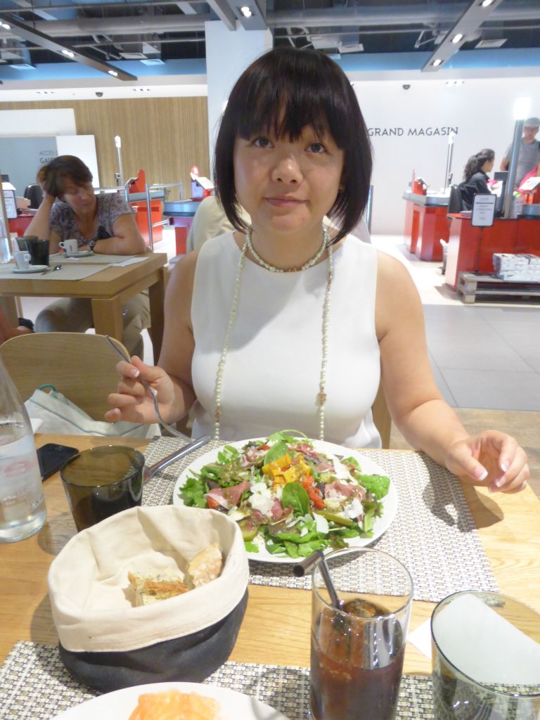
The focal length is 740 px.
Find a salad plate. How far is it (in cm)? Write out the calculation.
Pixel: (330, 455)
Edge pixels: (175, 485), (395, 505)
Apparent size = sqrt((395 - 175)**2 + (505 - 485)**2) = 221 px
Physical size ~ 25.2 cm
Distance = focal length * physical size / apparent size = 740 * 25.2 / 221 = 84.4 cm
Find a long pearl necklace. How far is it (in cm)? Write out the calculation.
Pixel: (234, 319)
Edge pixels: (218, 439), (323, 226)
Apparent size = sqrt((323 - 218)**2 + (439 - 226)**2) = 237 px
Physical size ~ 36.0 cm
Distance = focal length * physical size / apparent size = 740 * 36.0 / 237 = 112.4 cm
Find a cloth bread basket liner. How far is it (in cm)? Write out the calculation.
Pixel: (153, 626)
Edge pixels: (60, 642), (244, 548)
Apparent size = sqrt((244 - 60)**2 + (642 - 548)**2) = 207 px
Physical size ~ 17.5 cm
Distance = focal length * physical size / apparent size = 740 * 17.5 / 207 = 62.6 cm
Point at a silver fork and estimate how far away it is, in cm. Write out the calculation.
Pixel: (151, 397)
Edge pixels: (107, 335), (183, 439)
Apparent size = sqrt((183 - 107)**2 + (439 - 335)**2) = 129 px
Physical size ~ 17.8 cm
Distance = focal length * physical size / apparent size = 740 * 17.8 / 129 = 102.1 cm
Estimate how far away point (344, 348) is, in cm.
109.4
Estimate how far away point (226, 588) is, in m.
0.616
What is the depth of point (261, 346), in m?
1.111
